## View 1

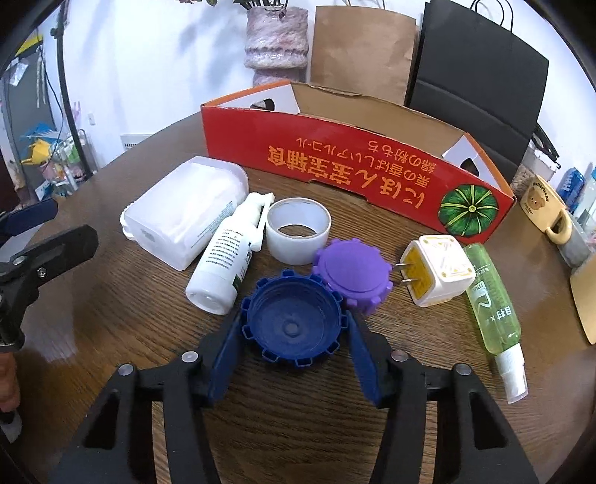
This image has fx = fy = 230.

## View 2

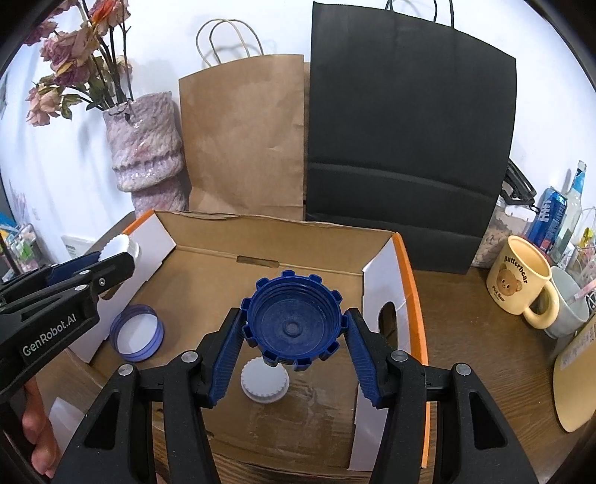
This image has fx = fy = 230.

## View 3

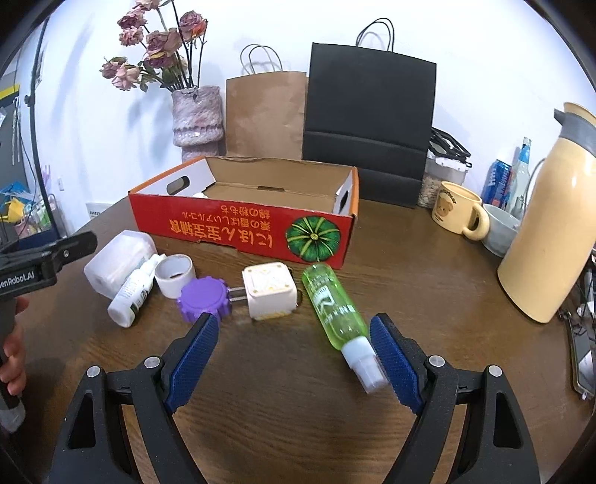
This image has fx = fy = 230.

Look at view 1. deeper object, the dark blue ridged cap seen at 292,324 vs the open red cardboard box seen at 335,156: The open red cardboard box
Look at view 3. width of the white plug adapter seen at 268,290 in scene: 42 mm
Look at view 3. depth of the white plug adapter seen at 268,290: 185 mm
